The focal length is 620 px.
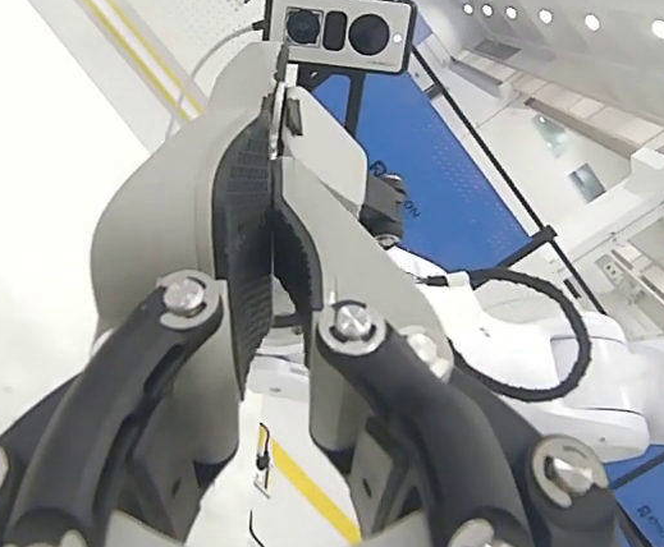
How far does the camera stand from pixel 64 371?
385 mm

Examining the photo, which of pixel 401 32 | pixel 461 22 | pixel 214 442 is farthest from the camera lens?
pixel 461 22

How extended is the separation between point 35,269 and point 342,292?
1.212ft

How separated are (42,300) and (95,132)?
0.255 meters

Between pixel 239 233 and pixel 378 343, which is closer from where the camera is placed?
pixel 378 343

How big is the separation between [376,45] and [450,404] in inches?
8.19

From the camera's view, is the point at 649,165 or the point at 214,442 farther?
the point at 649,165

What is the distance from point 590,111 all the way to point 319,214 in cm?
710.2

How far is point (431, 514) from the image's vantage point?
7.5 cm

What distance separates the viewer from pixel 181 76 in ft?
9.971

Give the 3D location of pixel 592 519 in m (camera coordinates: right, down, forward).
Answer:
(0.030, 0.029, 0.078)

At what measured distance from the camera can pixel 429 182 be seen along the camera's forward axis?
3221 millimetres

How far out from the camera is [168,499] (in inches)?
3.58

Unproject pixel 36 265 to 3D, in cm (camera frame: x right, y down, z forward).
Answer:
(-20.4, -0.4, 41.1)

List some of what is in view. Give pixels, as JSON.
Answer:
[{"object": "thin silver strip", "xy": [287, 87]}]

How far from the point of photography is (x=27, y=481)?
0.072 m

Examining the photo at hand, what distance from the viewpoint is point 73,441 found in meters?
0.074

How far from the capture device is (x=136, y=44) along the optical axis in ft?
9.697
